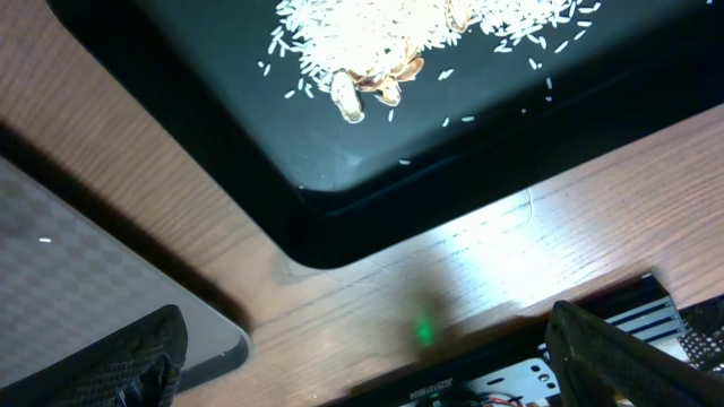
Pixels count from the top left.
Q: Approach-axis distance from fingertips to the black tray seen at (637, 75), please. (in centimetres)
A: 12.2
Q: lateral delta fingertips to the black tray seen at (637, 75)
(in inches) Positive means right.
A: 5.5
